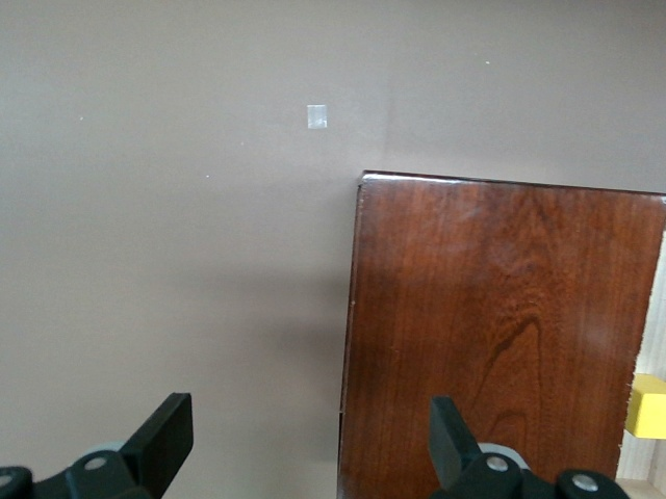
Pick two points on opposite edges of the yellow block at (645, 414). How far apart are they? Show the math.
Actual span ≈ 6.7 cm
Edges: (645, 374), (645, 438)
Span in pixels = 438 - 374 = 64 px
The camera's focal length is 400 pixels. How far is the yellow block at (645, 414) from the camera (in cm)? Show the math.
Depth = focal length · actual span / span in pixels = 400 · 6.7 / 64 = 41.9 cm
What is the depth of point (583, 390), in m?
0.36
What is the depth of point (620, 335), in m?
0.35
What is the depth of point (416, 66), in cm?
51.5
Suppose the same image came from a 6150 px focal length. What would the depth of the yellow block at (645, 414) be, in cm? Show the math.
Depth = focal length · actual span / span in pixels = 6150 · 6.7 / 64 = 643.8 cm
